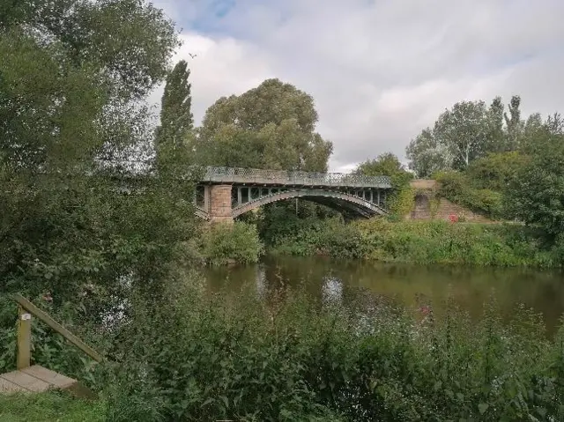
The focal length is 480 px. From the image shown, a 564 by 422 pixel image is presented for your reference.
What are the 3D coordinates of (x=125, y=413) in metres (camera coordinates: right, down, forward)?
(-1.29, 1.67, 3.96)

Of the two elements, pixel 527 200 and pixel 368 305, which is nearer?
pixel 368 305

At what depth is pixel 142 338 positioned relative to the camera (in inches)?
219

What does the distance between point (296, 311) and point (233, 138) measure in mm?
31884

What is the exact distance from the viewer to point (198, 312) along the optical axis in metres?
5.72

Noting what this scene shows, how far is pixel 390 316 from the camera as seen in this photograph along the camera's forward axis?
8086mm

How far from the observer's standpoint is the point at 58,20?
9.63m

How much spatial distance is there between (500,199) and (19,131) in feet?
104

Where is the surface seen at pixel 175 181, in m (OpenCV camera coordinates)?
(-2.09, -0.57, 9.48)

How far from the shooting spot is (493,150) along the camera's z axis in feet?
181

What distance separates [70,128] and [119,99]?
10.2 ft

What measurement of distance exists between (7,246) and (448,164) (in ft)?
175

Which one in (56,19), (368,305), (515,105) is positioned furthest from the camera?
(515,105)

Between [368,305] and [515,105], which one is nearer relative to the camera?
[368,305]

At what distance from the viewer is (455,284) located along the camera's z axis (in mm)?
21047

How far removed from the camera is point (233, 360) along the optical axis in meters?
4.39

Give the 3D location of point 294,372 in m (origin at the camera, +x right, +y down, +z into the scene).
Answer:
(0.12, 1.53, 4.56)

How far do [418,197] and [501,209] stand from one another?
9.93 m

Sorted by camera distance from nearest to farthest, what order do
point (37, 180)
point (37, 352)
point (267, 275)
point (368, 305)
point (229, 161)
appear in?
1. point (37, 352)
2. point (37, 180)
3. point (368, 305)
4. point (267, 275)
5. point (229, 161)

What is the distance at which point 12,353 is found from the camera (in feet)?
16.2

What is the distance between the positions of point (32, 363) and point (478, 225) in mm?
28769

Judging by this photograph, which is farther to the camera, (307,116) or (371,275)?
(307,116)

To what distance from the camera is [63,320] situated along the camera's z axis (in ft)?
20.6
